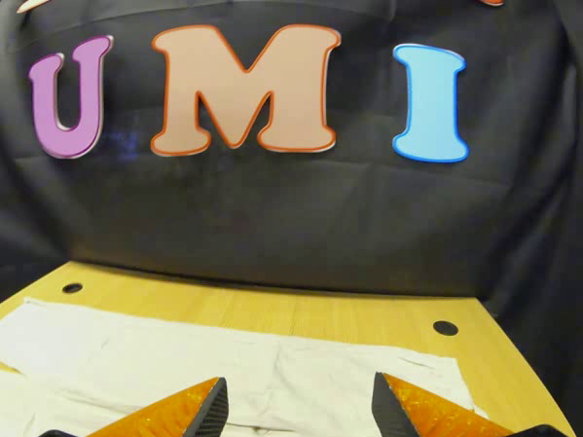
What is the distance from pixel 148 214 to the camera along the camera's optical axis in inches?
23.56

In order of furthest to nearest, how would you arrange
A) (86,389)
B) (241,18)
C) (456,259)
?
(456,259), (241,18), (86,389)

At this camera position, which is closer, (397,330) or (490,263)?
(397,330)

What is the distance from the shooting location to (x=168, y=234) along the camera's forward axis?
61.3cm

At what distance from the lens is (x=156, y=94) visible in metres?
0.51

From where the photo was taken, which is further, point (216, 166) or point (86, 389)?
point (216, 166)

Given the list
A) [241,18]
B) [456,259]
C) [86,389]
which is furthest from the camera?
[456,259]

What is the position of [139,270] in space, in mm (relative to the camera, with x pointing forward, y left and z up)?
(675, 364, -132)

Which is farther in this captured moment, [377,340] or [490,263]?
[490,263]

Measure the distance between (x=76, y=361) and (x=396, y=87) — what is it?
30.43 inches

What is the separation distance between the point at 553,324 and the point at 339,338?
0.60 meters

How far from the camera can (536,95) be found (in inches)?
19.72

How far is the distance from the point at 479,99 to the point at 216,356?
2.409 feet

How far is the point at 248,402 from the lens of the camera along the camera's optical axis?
334mm

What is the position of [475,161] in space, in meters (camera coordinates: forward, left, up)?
(0.547, -0.370, 0.142)

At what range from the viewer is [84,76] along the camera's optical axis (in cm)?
46.5

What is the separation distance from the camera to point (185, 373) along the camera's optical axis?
378 millimetres

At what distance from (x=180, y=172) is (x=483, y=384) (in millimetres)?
678

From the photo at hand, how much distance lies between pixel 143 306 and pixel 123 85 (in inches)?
19.89

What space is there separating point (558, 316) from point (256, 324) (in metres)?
0.75

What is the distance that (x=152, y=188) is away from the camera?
57.8 centimetres

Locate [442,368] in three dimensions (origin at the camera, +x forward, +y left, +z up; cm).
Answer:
(40.4, -24.4, -26.6)

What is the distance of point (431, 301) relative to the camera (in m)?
0.63
